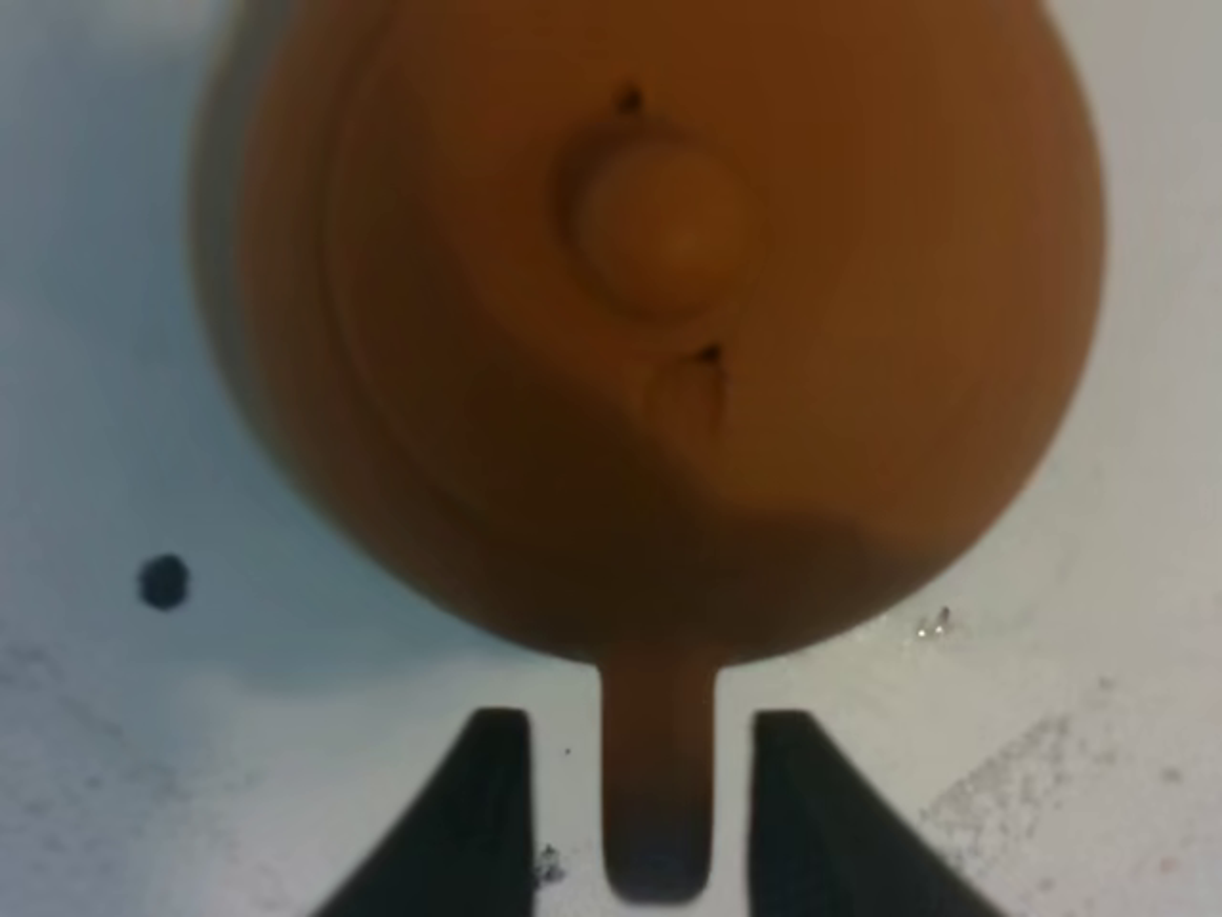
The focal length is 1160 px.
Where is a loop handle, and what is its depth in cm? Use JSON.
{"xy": [663, 784], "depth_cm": 10.6}
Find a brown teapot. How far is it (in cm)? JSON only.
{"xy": [650, 287], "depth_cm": 8.8}
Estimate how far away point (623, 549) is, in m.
0.099
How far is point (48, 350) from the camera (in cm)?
15.9
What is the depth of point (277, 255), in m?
0.097
